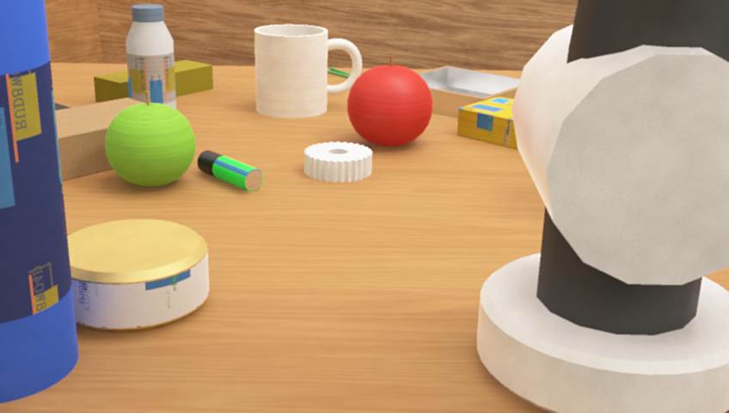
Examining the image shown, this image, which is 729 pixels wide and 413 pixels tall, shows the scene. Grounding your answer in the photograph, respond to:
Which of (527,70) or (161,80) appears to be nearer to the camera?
(527,70)

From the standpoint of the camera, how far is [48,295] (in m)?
0.415

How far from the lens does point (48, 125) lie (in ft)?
1.312

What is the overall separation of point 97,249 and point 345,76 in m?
0.634

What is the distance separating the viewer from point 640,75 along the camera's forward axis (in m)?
0.357

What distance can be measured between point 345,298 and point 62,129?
319 mm

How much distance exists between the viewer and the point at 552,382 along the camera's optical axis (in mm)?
407

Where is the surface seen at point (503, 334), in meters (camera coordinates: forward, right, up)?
(0.425, 0.065, -0.060)

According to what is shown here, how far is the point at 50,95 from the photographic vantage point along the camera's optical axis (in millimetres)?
401

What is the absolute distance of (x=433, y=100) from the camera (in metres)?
0.934

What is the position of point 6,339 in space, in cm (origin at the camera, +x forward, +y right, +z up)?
(40.5, -16.0, -6.0)

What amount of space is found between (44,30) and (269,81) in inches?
20.14

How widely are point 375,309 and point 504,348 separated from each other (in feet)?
0.344

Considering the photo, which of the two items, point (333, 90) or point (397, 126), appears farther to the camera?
point (333, 90)

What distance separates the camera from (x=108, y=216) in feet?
2.095

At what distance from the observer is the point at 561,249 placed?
1.383ft

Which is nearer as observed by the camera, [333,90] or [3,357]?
[3,357]
